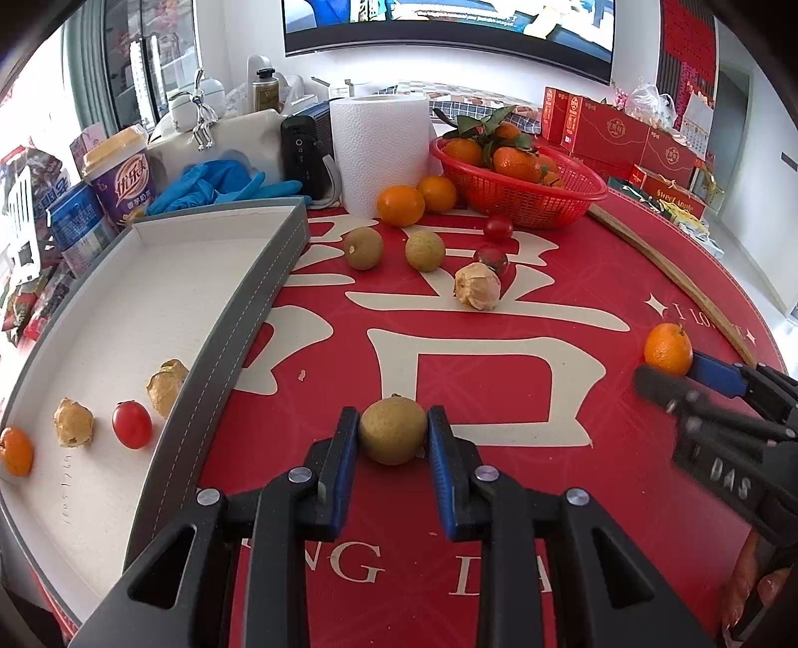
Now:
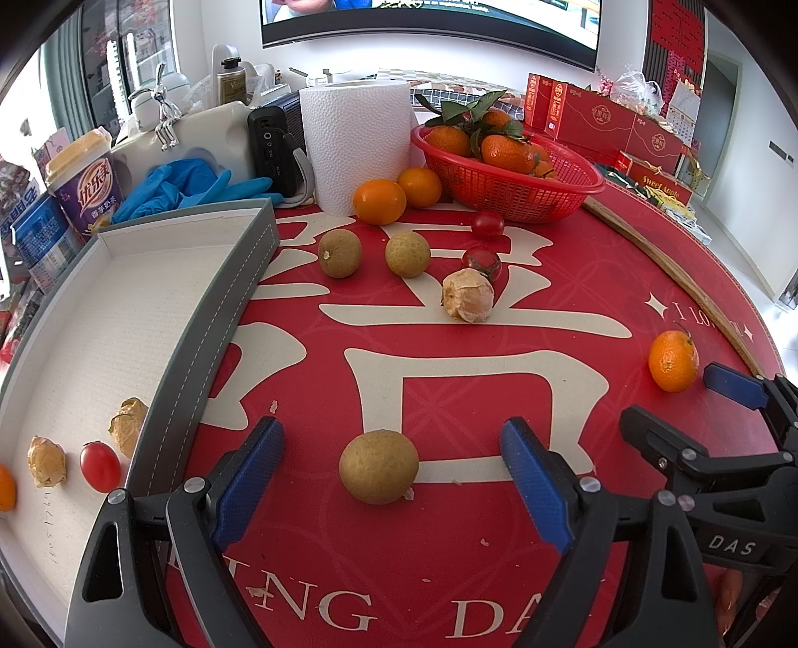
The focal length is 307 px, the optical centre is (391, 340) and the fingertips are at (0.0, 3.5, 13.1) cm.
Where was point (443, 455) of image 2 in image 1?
[452, 420]
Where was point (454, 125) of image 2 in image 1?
[468, 138]
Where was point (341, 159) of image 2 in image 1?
[367, 166]
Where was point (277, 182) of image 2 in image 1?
[306, 185]
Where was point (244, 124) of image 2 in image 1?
[277, 130]
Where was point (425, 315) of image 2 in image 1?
[439, 303]
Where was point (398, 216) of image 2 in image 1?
[417, 219]
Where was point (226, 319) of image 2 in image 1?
[261, 302]
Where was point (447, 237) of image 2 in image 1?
[461, 239]
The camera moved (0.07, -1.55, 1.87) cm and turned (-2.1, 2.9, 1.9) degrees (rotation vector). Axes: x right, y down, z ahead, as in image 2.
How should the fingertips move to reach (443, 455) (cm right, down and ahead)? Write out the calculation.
In image 1: (452, 420)
Lens distortion: too large to triangulate
Depth ≈ 11.2 cm
Right of the camera ≈ 2.0 cm
Down from the camera ≈ 4.5 cm
From the fingertips = (right, down, depth) - fingertips = (2.0, 4.5, 11.2) - (0.0, 3.5, 13.1) = (2.0, 1.0, -1.9) cm
Between the fingers? maybe
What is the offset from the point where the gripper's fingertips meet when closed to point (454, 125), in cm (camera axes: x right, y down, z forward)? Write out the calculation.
In image 1: (468, 138)
Lens distortion: too large to triangulate
Depth ≈ 19.6 cm
Right of the camera ≈ 4.9 cm
Down from the camera ≈ -17.0 cm
From the fingertips = (right, down, depth) - fingertips = (4.9, -17.0, 19.6) - (0.0, 3.5, 13.1) = (4.9, -20.5, 6.5) cm
Between the fingers? no
